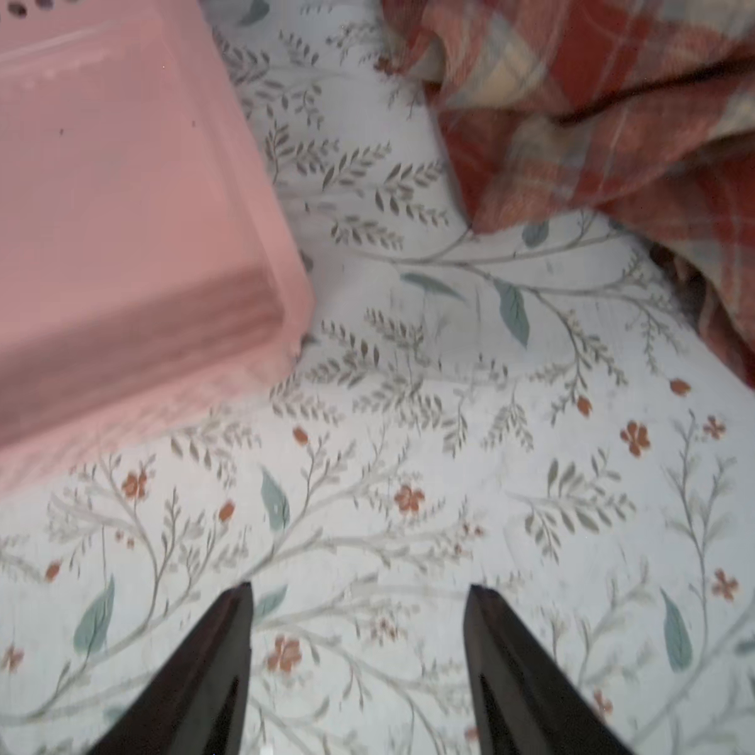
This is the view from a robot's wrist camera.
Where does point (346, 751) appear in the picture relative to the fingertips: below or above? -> below
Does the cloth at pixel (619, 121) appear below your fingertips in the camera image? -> no
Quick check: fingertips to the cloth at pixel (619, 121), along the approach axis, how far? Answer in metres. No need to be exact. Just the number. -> 0.18
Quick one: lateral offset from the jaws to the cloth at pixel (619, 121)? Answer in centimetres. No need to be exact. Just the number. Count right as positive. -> +13
